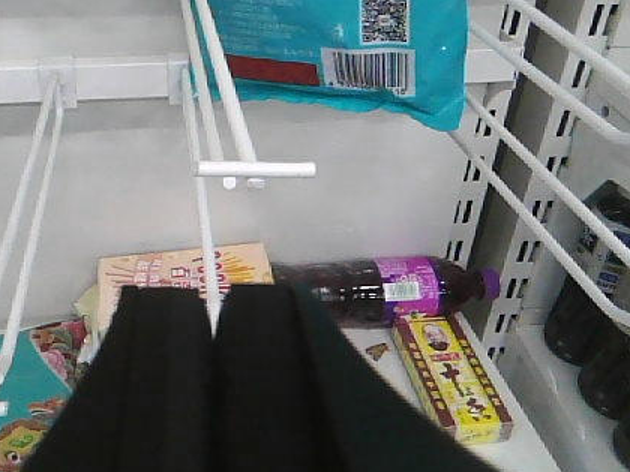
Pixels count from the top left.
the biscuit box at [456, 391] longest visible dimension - 12.2cm
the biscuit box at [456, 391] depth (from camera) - 60.8cm
